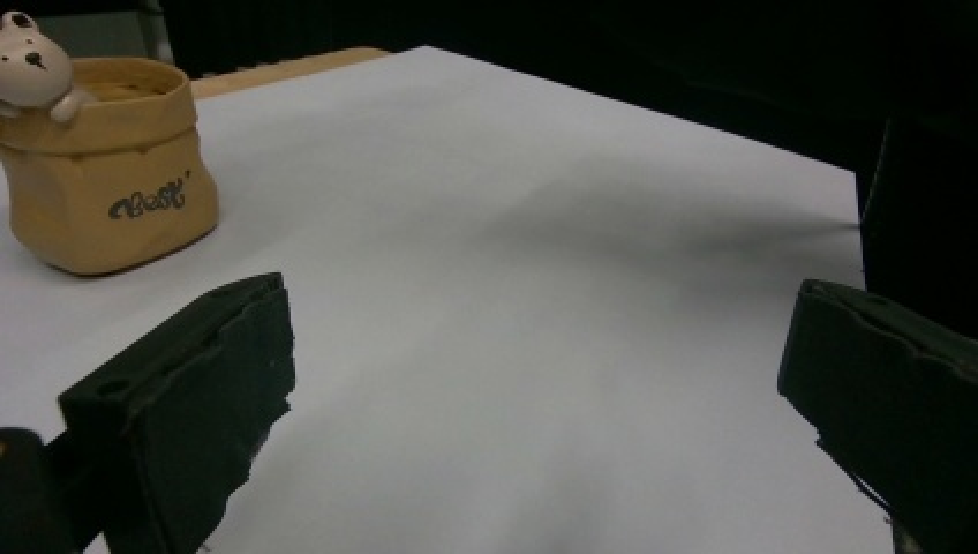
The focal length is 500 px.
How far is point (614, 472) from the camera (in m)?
0.18
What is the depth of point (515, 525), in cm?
16.2
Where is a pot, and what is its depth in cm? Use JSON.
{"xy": [109, 174], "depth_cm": 20.8}
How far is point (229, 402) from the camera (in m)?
0.07
